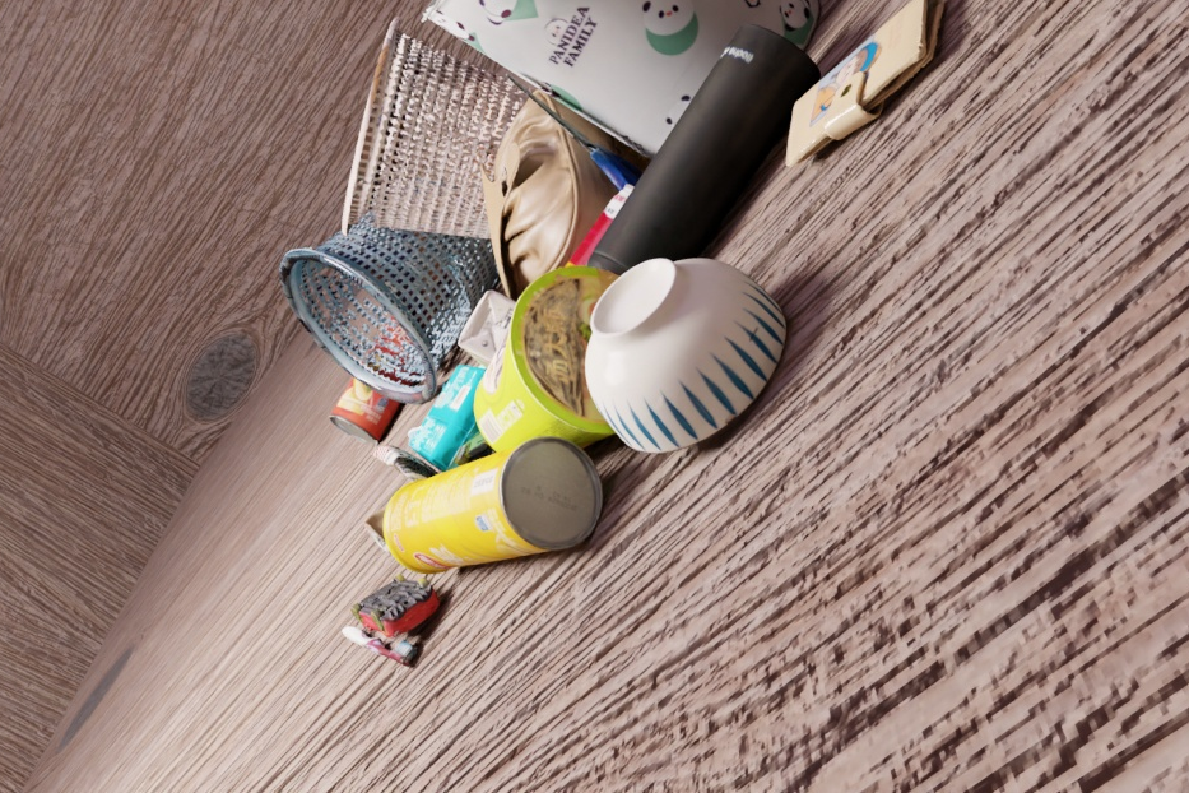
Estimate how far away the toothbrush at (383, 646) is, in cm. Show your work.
Edges: (342, 628), (417, 655)
Real size across the line of sight ~ 6.3 cm
Size in the image = sqrt((417 - 342)**2 + (655 - 628)**2) = 80 px
Focal length ~ 1170 px
Depth = focal length * real size / size in the image = 1170 * 6.3 / 80 = 92.1 cm
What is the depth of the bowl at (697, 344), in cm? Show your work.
Edges: (585, 353), (783, 353)
Real size across the line of sight ~ 11.0 cm
Size in the image = 783 - 585 = 198 px
Depth = focal length * real size / size in the image = 1170 * 11.0 / 198 = 65.0 cm
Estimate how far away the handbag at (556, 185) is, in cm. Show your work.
Edges: (589, 152), (500, 283)
Real size across the line of sight ~ 13.9 cm
Size in the image = sqrt((589 - 500)**2 + (283 - 152)**2) = 158 px
Depth = focal length * real size / size in the image = 1170 * 13.9 / 158 = 102.9 cm
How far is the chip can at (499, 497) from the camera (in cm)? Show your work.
Edges: (387, 551), (599, 476)
Real size across the line of sight ~ 15.2 cm
Size in the image = sqrt((599 - 387)**2 + (551 - 476)**2) = 225 px
Depth = focal length * real size / size in the image = 1170 * 15.2 / 225 = 79.0 cm
